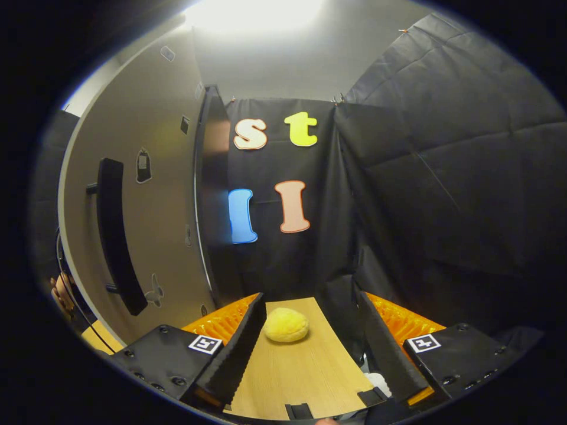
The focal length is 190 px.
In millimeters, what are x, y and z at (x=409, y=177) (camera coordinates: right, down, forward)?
(407, -141, 534)

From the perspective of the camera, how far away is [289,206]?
1.004 metres

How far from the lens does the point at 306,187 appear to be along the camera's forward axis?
102.1 cm

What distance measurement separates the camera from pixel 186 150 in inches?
13.74

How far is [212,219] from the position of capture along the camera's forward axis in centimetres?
48.6

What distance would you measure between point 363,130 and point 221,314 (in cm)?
91.9

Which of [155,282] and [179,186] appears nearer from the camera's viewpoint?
[155,282]

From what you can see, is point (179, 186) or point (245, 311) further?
point (179, 186)

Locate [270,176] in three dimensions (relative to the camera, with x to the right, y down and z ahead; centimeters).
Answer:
(-6.6, -21.0, 98.6)

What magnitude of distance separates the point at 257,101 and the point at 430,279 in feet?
4.265

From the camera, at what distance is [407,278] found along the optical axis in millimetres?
590

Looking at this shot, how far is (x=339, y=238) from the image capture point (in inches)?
39.32

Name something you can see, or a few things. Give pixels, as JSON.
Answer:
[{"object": "swung-out door", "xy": [163, 195]}]

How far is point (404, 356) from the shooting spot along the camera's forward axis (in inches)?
1.77

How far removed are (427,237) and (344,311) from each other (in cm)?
70.7

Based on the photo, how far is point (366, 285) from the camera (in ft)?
2.798

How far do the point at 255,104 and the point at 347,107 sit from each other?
1.705 ft

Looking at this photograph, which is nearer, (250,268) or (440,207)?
(440,207)
